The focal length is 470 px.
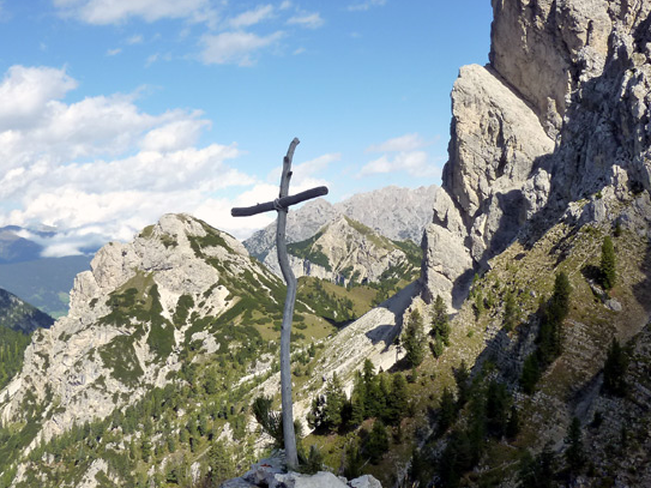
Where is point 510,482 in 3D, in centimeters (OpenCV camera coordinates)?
(1598, 2072, 4287)

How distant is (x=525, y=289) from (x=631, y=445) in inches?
1112

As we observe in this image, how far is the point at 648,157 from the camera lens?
60.3m

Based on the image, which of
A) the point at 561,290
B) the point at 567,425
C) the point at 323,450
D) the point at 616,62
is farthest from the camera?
the point at 616,62

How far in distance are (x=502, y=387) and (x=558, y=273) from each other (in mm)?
15750

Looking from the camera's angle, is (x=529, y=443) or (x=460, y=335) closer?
(x=529, y=443)

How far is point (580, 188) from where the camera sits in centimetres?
7527

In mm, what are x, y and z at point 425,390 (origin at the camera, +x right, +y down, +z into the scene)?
(13212, 19540, 64741)

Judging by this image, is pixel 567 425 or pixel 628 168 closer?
pixel 567 425

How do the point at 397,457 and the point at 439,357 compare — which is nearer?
the point at 397,457

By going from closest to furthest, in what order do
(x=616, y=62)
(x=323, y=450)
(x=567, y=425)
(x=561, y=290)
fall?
(x=567, y=425), (x=561, y=290), (x=323, y=450), (x=616, y=62)

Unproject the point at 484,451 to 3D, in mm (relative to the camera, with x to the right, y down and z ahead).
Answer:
(15513, 20257, 47932)

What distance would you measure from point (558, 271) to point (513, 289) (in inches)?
291

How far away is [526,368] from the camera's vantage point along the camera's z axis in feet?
172

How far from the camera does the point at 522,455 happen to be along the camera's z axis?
45655 millimetres

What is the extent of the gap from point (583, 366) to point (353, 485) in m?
46.0

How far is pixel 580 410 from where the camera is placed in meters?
46.5

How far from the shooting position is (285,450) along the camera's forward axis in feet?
48.6

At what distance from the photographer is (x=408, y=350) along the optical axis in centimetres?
7425

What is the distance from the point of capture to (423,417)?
60.8 m

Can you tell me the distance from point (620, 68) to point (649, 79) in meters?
13.1

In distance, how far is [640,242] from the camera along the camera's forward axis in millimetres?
57260

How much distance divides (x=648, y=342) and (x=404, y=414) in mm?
28688
